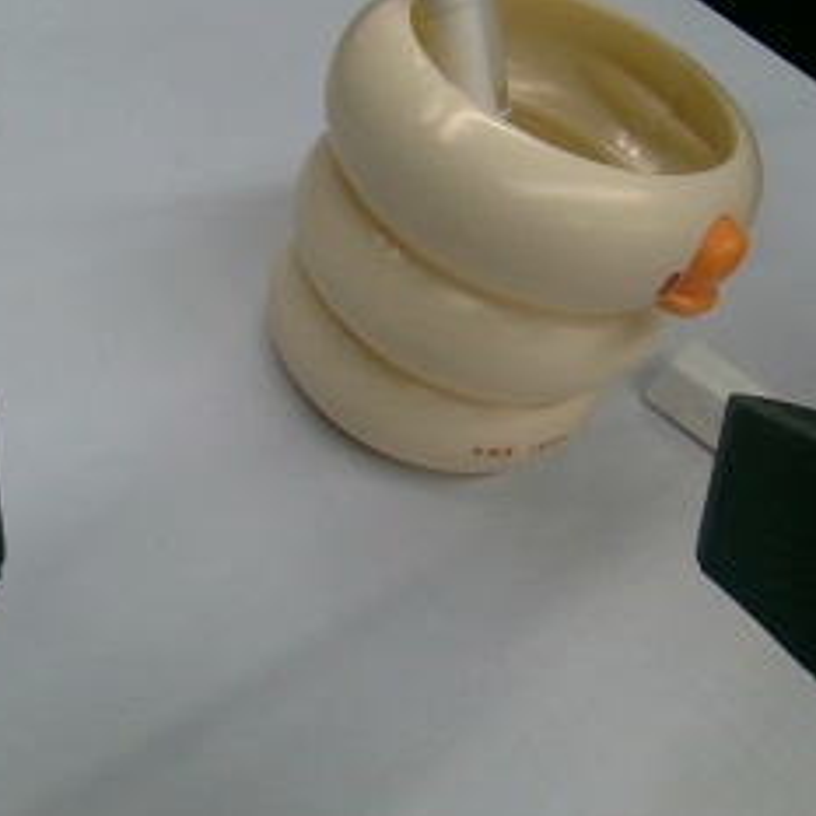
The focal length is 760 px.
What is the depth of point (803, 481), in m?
0.083
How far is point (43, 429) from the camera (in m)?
0.197
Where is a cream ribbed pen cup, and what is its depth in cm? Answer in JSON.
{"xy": [506, 243], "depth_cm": 15.0}
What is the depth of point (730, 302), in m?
0.303
